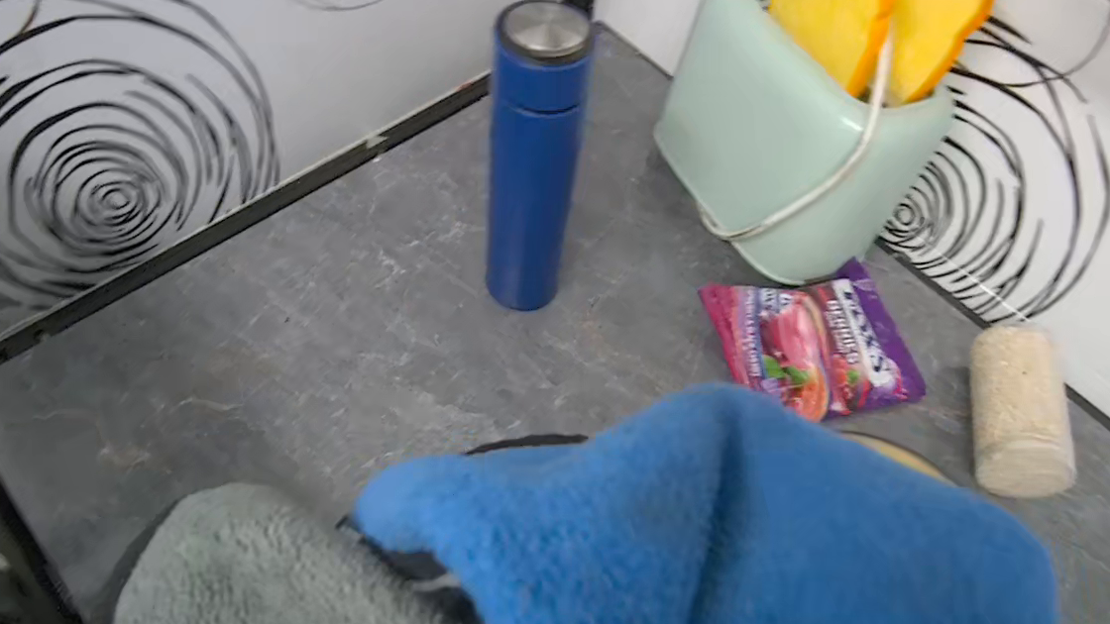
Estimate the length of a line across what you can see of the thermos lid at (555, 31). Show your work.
Physical span ≈ 5.5 cm
Opposite edges: (498, 31), (590, 31)
Span in the image = 590 − 498 = 92 px
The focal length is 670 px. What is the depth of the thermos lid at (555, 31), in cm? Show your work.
Distance from the camera = focal length × physical span / span in the image = 670 × 5.5 / 92 = 40.1 cm
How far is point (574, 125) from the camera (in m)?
0.427
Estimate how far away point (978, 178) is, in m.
0.596
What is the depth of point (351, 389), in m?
0.525
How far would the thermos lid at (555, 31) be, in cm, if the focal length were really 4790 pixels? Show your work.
Distance from the camera = focal length × physical span / span in the image = 4790 × 5.5 / 92 = 286.4 cm
